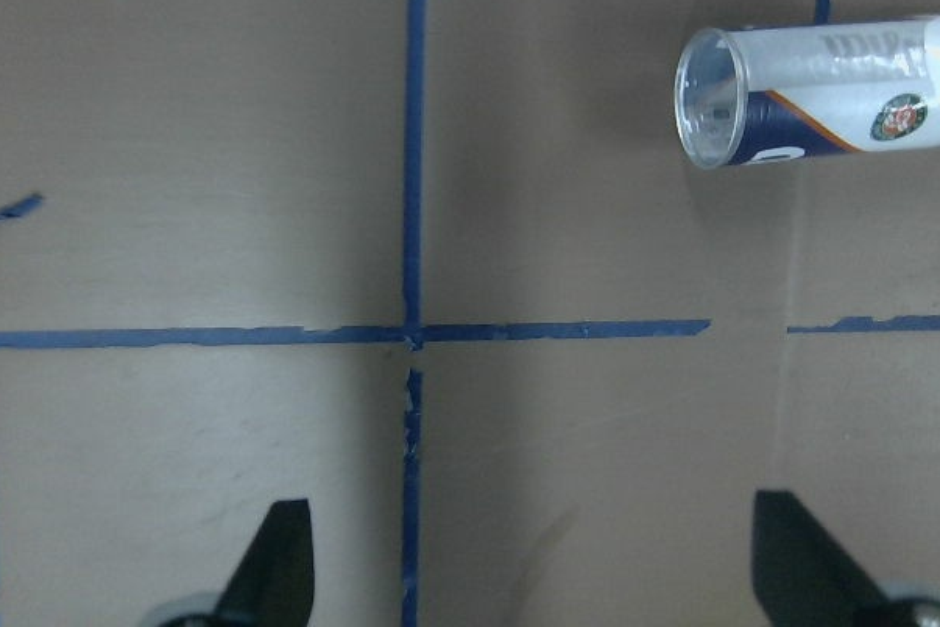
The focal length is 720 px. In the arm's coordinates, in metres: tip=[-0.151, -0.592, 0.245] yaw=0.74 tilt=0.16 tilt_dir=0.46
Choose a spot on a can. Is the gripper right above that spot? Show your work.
Can: pixel (763, 95)
Spot straight below the gripper: (422, 291)
Gap right in the picture ≈ 0.159 m
Gap up in the picture ≈ 0.103 m
Picture right, in the arm's axes = (cos(yaw), sin(yaw)) = (cos(0.74), sin(0.74)) = (0.738, 0.674)
Picture up, in the arm's axes = (-sin(yaw), cos(yaw)) = (-0.674, 0.738)
Move = gap right * picture right + gap up * picture up = 0.159 * (0.738, 0.674) + 0.103 * (-0.674, 0.738) = (0.048, 0.183) m
Target = tip + move = (-0.151, -0.592) + (0.048, 0.183) = (-0.103, -0.409) m
Distance to move = sqrt(0.048^2 + 0.183^2) = 0.189 m
Lined up (within 0.02 m)? 0.189 >= 0.02, so no
